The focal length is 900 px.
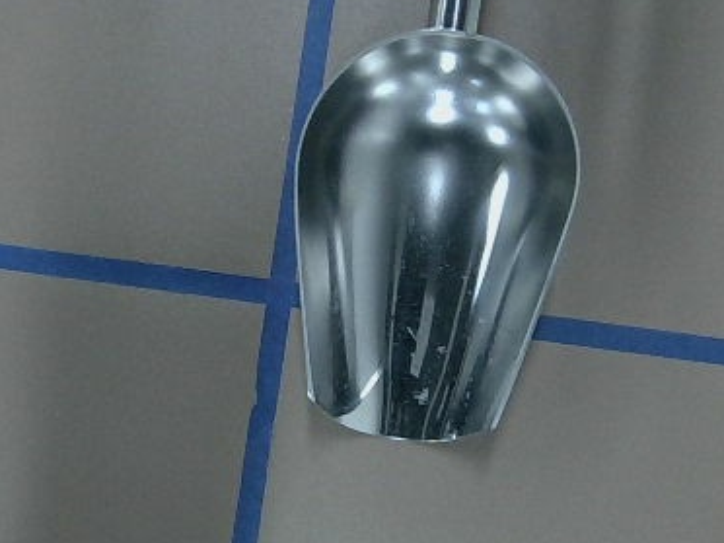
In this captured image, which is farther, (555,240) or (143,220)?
(143,220)

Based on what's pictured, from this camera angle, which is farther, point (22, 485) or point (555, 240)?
point (22, 485)

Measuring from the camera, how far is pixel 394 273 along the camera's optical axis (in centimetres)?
32.1

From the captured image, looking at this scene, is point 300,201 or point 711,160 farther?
point 711,160

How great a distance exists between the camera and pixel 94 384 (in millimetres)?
350

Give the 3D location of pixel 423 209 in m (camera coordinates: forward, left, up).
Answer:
(0.318, -0.021, 0.022)

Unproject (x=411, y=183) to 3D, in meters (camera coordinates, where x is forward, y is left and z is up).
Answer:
(0.317, -0.017, 0.030)

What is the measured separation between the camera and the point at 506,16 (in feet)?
1.180

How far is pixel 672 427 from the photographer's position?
0.347m

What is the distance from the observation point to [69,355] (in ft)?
1.151

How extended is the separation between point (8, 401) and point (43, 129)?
4.34 inches

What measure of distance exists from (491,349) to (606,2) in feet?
0.475

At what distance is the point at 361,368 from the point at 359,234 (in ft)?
0.161

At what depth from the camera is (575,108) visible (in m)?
0.358

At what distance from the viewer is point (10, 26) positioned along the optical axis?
0.362 meters

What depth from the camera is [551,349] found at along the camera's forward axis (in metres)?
0.350

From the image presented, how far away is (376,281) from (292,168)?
0.212 feet
